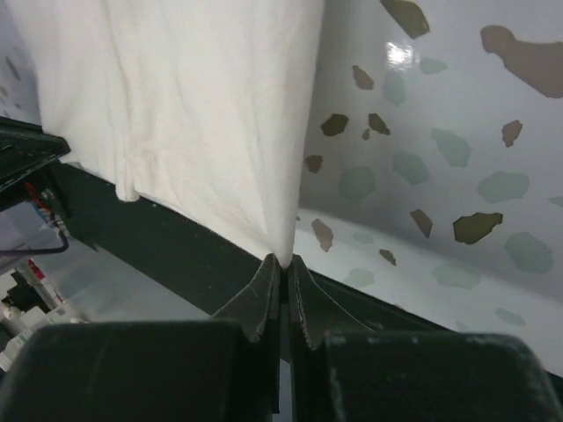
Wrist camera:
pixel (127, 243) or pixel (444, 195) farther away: Pixel (127, 243)
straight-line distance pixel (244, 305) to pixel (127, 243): 31.3 cm
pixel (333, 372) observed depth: 3.2 cm
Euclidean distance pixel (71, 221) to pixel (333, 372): 49.5 cm
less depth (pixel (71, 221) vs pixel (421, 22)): Pixel (421, 22)
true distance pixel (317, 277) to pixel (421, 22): 14.3 cm
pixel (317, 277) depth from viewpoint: 20.9 cm
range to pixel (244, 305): 8.6 cm
